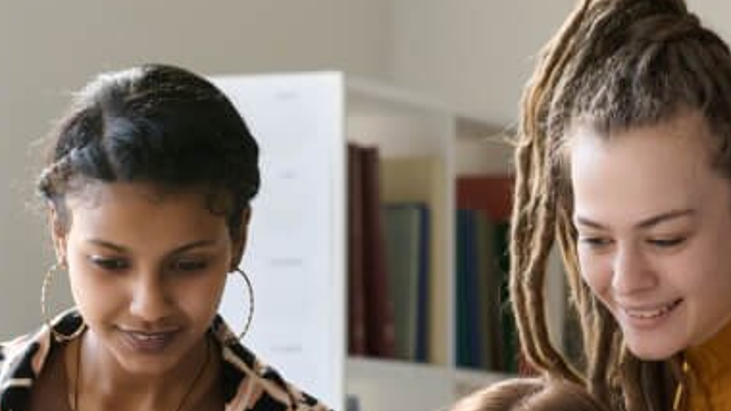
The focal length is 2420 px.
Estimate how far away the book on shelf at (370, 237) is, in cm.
428.1
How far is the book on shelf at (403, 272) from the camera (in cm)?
443.8
